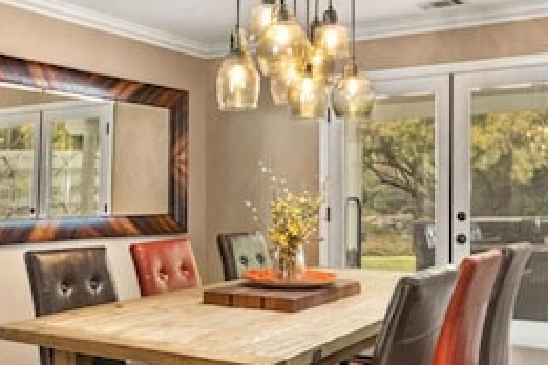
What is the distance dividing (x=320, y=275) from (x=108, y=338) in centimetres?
139

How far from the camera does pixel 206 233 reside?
6317 mm

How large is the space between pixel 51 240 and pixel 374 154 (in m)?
2.37

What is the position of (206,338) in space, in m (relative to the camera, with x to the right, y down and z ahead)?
(-0.20, 0.47, 2.25)

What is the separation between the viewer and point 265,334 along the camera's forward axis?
2.34 meters

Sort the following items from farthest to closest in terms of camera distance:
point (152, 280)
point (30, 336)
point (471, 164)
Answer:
point (471, 164), point (152, 280), point (30, 336)

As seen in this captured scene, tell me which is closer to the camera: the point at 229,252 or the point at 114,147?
the point at 229,252

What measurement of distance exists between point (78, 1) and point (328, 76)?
224 centimetres

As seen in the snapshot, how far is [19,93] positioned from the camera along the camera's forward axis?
456 centimetres

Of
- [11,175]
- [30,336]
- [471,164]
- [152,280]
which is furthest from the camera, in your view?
[471,164]

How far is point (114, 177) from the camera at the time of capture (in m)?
5.34

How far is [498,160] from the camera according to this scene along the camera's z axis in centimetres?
523

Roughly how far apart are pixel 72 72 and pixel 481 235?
114 inches

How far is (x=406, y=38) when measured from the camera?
221 inches

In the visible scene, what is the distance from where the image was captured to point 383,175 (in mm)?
5598

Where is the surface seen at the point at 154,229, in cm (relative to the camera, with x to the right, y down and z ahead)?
(-91, 36, 567)

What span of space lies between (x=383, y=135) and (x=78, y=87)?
2.16m

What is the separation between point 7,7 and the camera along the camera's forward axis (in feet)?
14.8

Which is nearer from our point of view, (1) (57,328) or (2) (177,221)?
(1) (57,328)

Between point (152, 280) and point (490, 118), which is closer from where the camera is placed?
point (152, 280)

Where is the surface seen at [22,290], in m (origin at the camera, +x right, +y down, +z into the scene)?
(-1.59, 0.68, 4.63)

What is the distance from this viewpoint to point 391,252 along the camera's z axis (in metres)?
5.56

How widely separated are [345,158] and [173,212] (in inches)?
54.1
